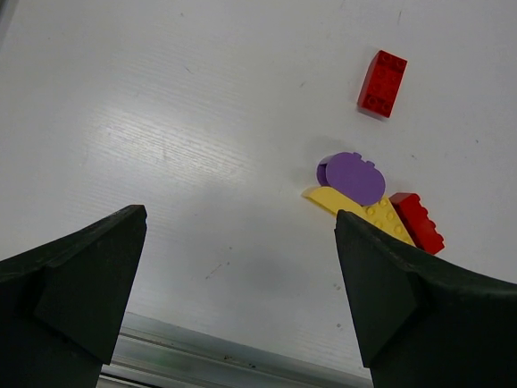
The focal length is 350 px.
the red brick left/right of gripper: Right.
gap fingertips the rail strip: 26cm.
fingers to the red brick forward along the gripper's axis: 22cm.
